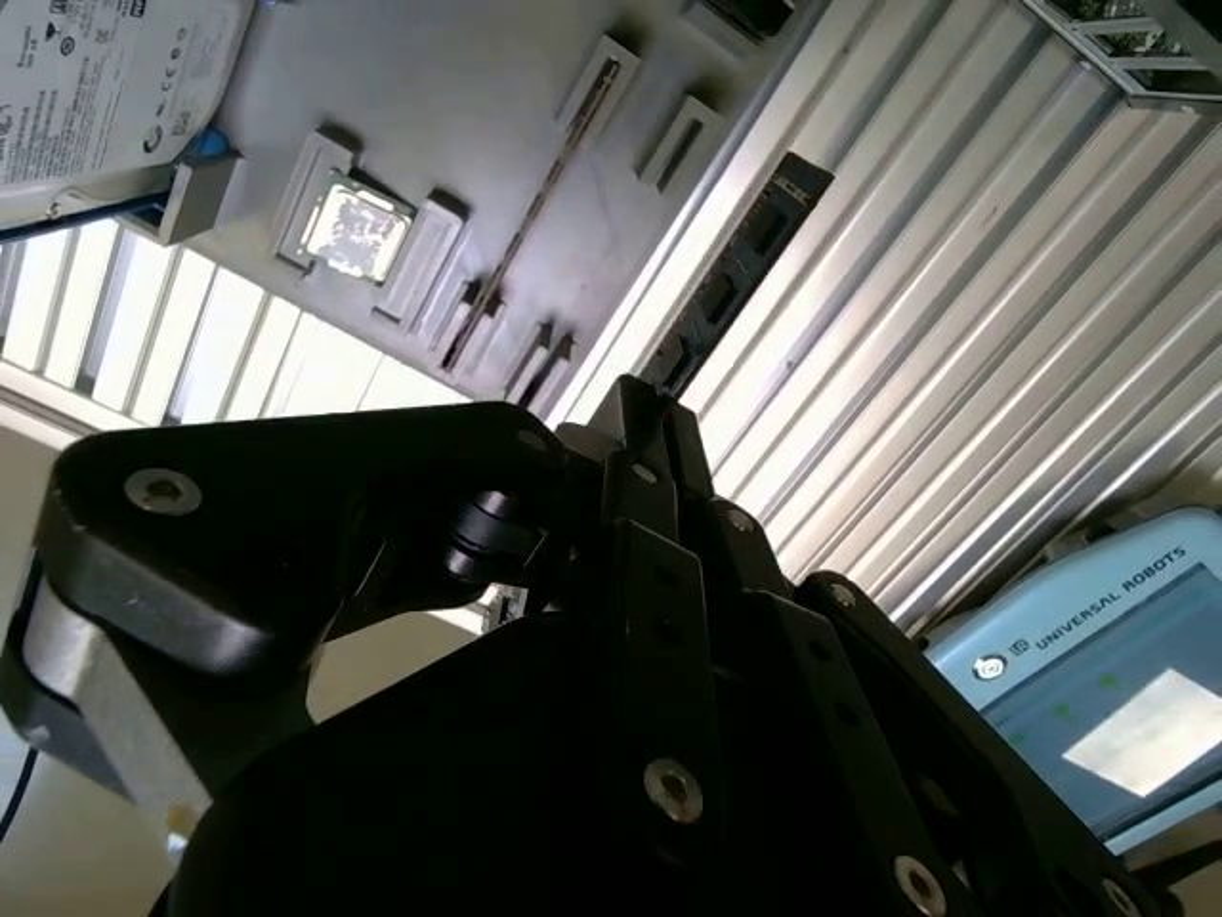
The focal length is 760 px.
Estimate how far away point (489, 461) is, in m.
0.101
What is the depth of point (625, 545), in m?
0.093
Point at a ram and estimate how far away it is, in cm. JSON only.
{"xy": [749, 260], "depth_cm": 13.7}
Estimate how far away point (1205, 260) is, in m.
0.321
